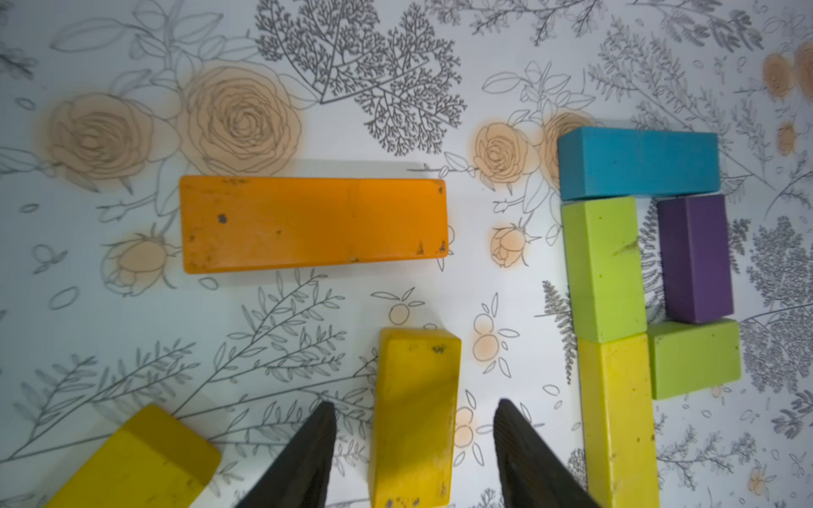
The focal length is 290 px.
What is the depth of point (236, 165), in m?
0.10
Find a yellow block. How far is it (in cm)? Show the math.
Location: (415, 382)
Endpoints: (373, 416), (455, 422)
Span in pixels = sqrt((455 - 373)**2 + (422 - 416)**2) = 82 px
Real span ~ 3.2 cm
Distance from the camera = focal length * real span / span in pixels = 290 * 3.2 / 82 = 11.3 cm
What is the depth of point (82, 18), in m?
0.09
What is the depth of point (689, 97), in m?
0.16
